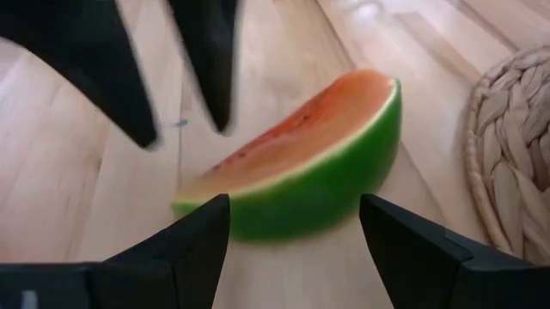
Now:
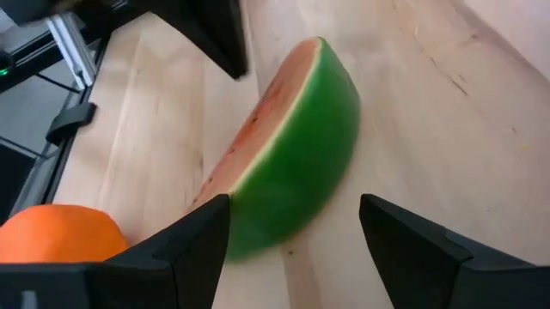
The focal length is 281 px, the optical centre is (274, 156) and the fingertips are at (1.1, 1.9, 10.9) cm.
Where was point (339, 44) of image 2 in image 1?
[265, 82]
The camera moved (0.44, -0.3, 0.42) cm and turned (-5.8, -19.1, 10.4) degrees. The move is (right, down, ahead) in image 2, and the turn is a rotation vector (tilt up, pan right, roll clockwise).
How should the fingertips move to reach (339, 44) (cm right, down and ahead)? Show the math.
Match in image 1: (265, 82)
Lens distortion: small
Without the rotation = (265, 82) rotated by (5.8, 19.1, -10.4) degrees = (345, 41)
Parallax in x = 345 − 339 = 6 px, too small to triangulate
Depth by eye ≈ 19.5 cm
Right of the camera = (x − centre x) × depth ÷ focal length = (339 − 274) × 19.5 ÷ 281 = 4.5 cm
Down from the camera = (y − centre y) × depth ÷ focal length = (44 − 156) × 19.5 ÷ 281 = -7.8 cm
From the fingertips = (right, down, depth) − fingertips = (4.5, -7.8, 19.5) − (1.1, 1.9, 10.9) = (3.4, -9.7, 8.6) cm
Between the fingers? no
